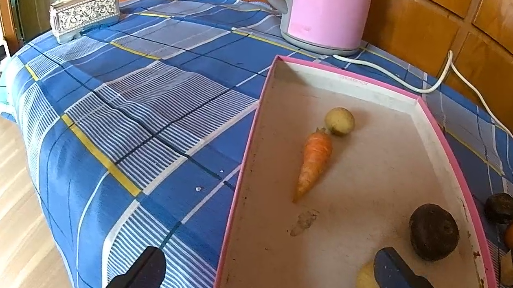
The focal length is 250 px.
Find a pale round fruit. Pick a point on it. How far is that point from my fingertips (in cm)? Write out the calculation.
Where the fingertips would meet: pixel (268, 239), depth ~ 13.1 cm
Pale round fruit: pixel (339, 121), depth ~ 21.1 cm
Forward = object depth - fingertip depth = 21.1 - 13.1 = 8.0 cm
Right of the fingertips ~ 6.3 cm
Down from the fingertips ~ -8.1 cm
Distance = sqrt(forward**2 + right**2 + down**2) = sqrt(8.0**2 + 6.3**2 + (-8.1)**2) = 13.0 cm
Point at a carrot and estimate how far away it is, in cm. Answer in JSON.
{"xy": [314, 164], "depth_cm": 17.7}
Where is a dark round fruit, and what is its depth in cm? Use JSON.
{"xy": [433, 232], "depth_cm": 14.1}
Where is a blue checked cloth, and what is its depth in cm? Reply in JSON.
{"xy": [141, 119], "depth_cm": 20.7}
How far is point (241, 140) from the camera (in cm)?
20.4
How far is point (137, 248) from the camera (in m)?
0.139
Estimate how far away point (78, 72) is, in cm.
26.2
